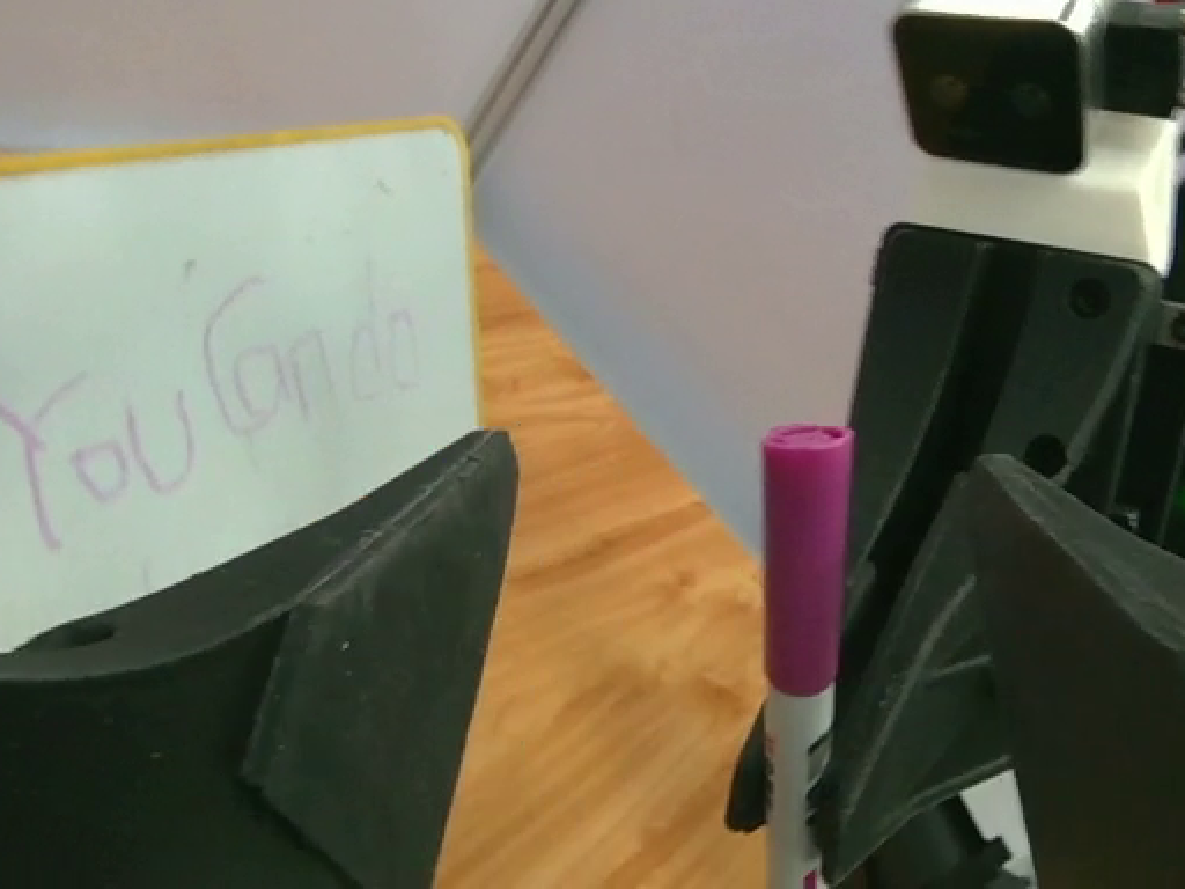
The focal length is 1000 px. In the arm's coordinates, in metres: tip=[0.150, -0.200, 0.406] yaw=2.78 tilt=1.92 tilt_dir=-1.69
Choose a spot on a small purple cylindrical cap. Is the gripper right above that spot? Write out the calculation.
Small purple cylindrical cap: pixel (808, 450)
Where the gripper would land: below the picture
Gap right in the picture ~ 0.001 m
Gap up in the picture ~ -0.012 m, ignoring height (the point only appears above the landing spot because of the viewpoint)
Picture right, in the arm's axes = (cos(yaw), sin(yaw)) = (cos(2.78), sin(2.78)) = (-0.935, 0.354)
Picture up, in the arm's axes = (-sin(yaw), cos(yaw)) = (-0.354, -0.935)
Move = gap right * picture right + gap up * picture up = 0.001 * (-0.935, 0.354) + (-0.012) * (-0.354, -0.935) = (0.003, 0.012) m
New position = tip + move = (0.150, -0.200) + (0.003, 0.012) = (0.153, -0.188) m
Length of the move = sqrt(0.003**2 + 0.012**2) = 0.012 m
Lined up (within 0.02 m)? 0.012 < 0.02, so yes
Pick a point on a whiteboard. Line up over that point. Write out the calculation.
Whiteboard: pixel (135, 355)
Where the gripper would land: below the picture
Gap right in the picture ~ -0.146 m
Gap up in the picture ~ 0.212 m
Picture right, in the arm's axes = (cos(yaw), sin(yaw)) = (cos(2.78), sin(2.78)) = (-0.935, 0.354)
Picture up, in the arm's axes = (-sin(yaw), cos(yaw)) = (-0.354, -0.935)
Move = gap right * picture right + gap up * picture up = -0.146 * (-0.935, 0.354) + 0.212 * (-0.354, -0.935) = (0.061, -0.250) m
New position = tip + move = (0.150, -0.200) + (0.061, -0.250) = (0.211, -0.450) m
Length of the move = sqrt(0.061**2 + (-0.250)**2) = 0.257 m
Already lined up (within 0.02 m)? 0.257 >= 0.02, so no
